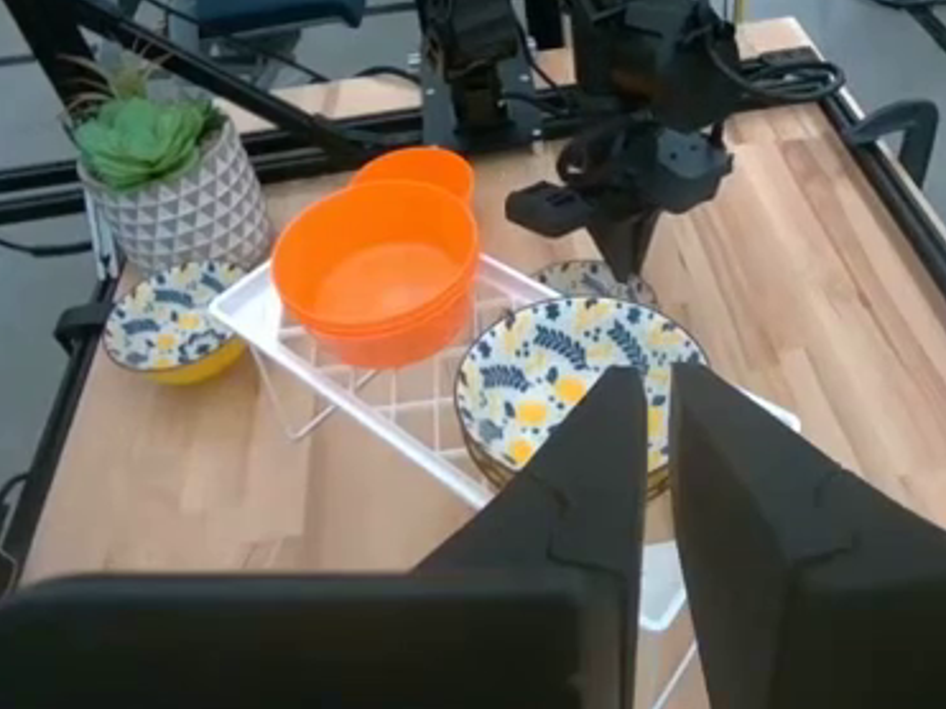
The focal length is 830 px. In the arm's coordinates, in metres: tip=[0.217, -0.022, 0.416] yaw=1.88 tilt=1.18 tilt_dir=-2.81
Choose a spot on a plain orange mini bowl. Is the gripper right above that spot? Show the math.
Plain orange mini bowl: pixel (373, 266)
Spot straight below the gripper: below the image
Gap right in the image ≈ -0.158 m
Gap up in the image ≈ 0.313 m
Image right, in the arm's axes = (cos(yaw), sin(yaw)) = (cos(1.88), sin(1.88)) = (-0.304, 0.953)
Image up, in the arm's axes = (-sin(yaw), cos(yaw)) = (-0.953, -0.304)
Move = gap right × image right + gap up × image up = -0.158 × (-0.304, 0.953) + 0.313 × (-0.953, -0.304) = (-0.250, -0.246) m
Goal = tip + move = (0.217, -0.022) + (-0.250, -0.246) = (-0.033, -0.268) m
Length of the move = √((-0.250)² + (-0.246)²) = 0.351 m
Lined up (within 0.02 m)? 0.351 ≥ 0.02, so no
